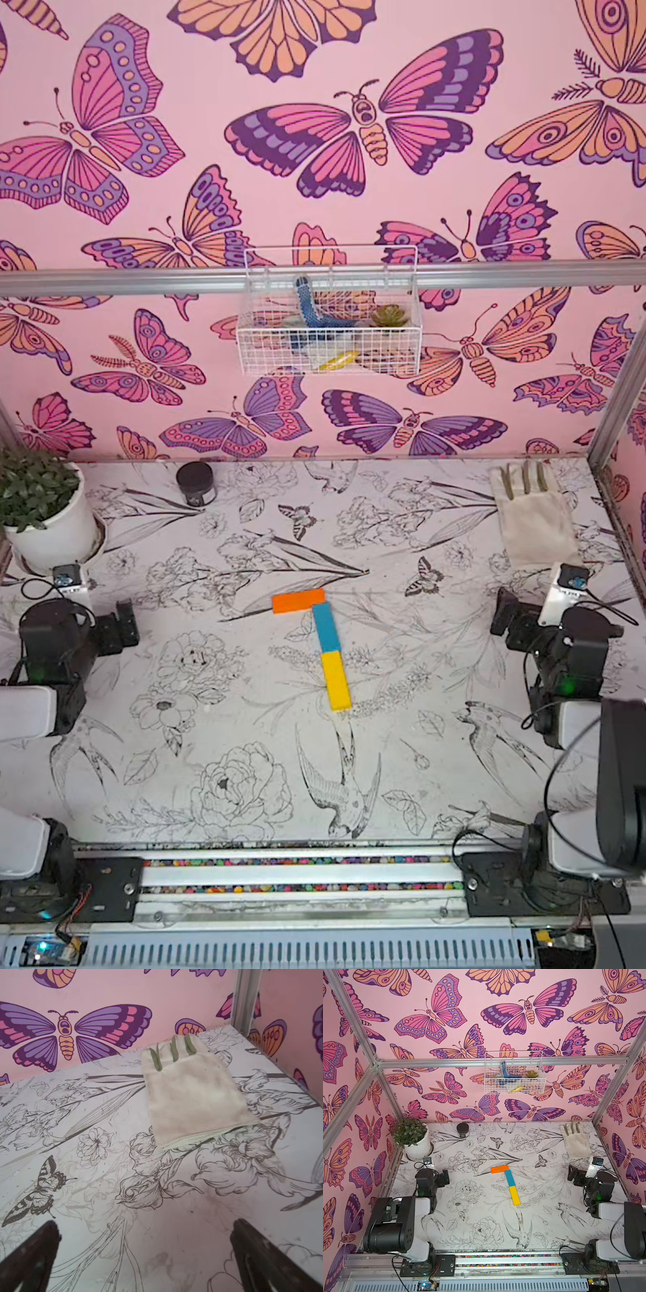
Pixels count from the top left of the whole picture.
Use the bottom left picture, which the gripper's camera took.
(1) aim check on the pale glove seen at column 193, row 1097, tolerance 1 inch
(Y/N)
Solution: N
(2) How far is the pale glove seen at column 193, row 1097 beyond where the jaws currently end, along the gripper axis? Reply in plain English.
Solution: The pale glove seen at column 193, row 1097 lies ahead of the gripper tips, along the gripper axis, by 7.8 inches.
